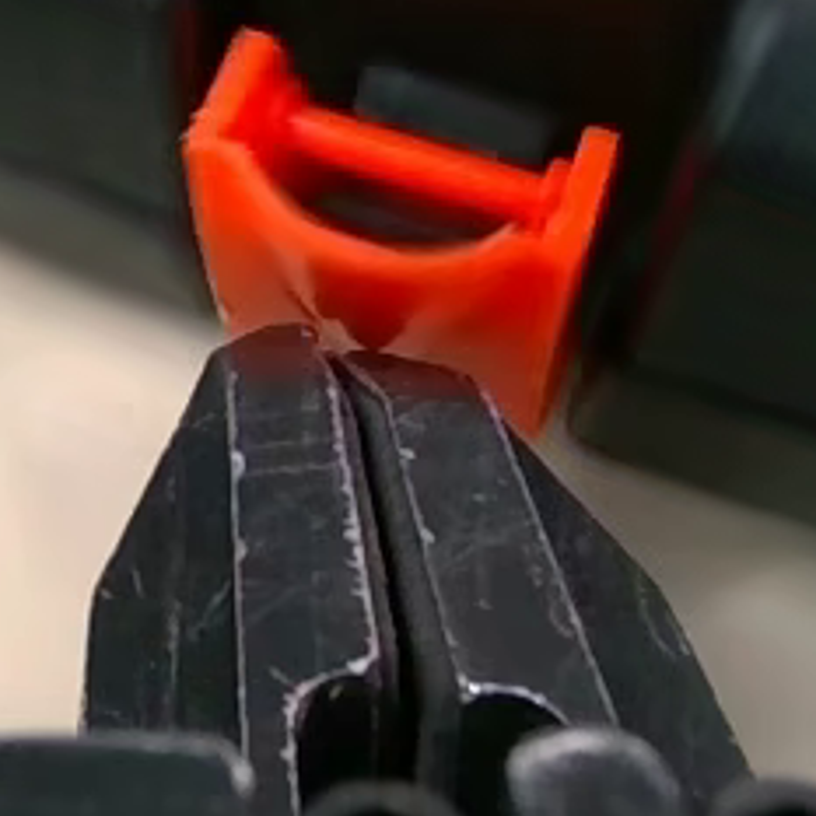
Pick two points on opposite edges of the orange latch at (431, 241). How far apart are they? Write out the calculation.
Real span: about 2.7 cm
Edges: (187, 173), (578, 283)
Span in pixels = sqrt((578 - 187)^2 + (283 - 173)^2) = 406 px
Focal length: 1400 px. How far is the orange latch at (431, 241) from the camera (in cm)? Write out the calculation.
Distance = focal length * real span / span in pixels = 1400 * 2.7 / 406 = 9.3 cm
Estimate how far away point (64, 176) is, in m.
0.12
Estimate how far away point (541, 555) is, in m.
0.07
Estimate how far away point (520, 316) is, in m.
0.09
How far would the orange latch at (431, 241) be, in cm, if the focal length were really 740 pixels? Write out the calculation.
Distance = focal length * real span / span in pixels = 740 * 2.7 / 406 = 4.9 cm
